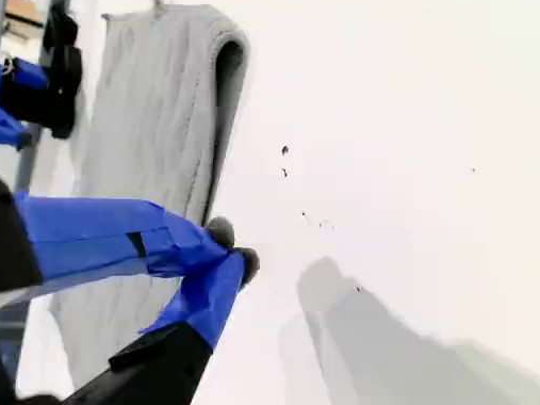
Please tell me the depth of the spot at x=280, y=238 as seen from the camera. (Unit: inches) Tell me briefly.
In camera coordinates, the spot at x=280, y=238 has a depth of 6.5in.

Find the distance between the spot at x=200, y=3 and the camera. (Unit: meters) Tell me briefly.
The spot at x=200, y=3 has a depth from the camera of 0.261m.

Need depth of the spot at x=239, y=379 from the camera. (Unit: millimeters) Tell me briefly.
Relative to the camera, the spot at x=239, y=379 sits at a depth of 172mm.

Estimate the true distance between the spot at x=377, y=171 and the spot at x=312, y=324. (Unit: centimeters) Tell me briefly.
From the spot at x=377, y=171 to the spot at x=312, y=324 it is 5.0cm.

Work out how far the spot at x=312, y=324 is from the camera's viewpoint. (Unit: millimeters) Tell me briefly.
The distance from the camera to the spot at x=312, y=324 is 145mm.

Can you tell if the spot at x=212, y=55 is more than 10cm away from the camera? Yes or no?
yes

